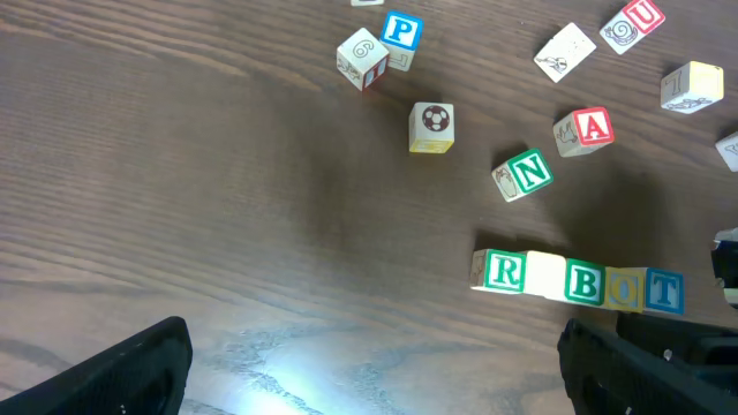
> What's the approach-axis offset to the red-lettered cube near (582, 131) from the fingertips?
21.9 cm
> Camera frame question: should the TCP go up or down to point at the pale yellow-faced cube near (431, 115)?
up
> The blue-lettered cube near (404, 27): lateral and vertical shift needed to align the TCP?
right 2.6 cm, then up 7.1 cm
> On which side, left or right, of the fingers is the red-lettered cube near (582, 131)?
right
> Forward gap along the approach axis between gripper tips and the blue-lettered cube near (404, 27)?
25.8 cm
